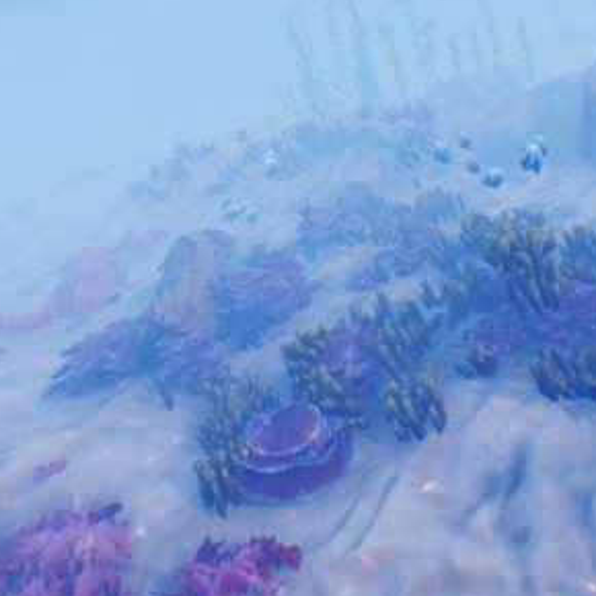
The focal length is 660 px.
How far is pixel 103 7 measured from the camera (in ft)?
179

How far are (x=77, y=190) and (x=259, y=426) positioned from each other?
3677 cm

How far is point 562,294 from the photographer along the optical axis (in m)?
9.61

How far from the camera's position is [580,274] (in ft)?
33.6

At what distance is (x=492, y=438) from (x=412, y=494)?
1.28 m

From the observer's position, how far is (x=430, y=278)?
1381 cm

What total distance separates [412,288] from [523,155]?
3681mm

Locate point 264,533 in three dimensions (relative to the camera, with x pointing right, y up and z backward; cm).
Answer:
(-41, -271, -852)

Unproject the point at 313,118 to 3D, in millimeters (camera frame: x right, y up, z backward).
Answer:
(658, 7779, -27195)

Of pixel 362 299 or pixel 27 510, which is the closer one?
pixel 27 510

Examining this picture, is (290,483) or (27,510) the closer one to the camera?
(290,483)

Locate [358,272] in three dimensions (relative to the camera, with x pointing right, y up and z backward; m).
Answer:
(1.36, 0.68, -14.86)

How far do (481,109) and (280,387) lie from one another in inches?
588

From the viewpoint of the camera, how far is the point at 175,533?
9319 millimetres

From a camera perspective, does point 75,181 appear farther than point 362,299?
Yes

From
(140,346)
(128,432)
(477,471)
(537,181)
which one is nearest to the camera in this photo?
(477,471)

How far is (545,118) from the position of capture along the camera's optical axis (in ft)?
66.9

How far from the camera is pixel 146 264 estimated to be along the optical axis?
2132cm

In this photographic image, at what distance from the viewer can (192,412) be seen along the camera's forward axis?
11.9m

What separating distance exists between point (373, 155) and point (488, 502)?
1686cm

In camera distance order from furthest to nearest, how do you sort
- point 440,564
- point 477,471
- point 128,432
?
point 128,432, point 477,471, point 440,564

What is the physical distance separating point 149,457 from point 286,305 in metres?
4.56

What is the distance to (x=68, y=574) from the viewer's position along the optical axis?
8726mm
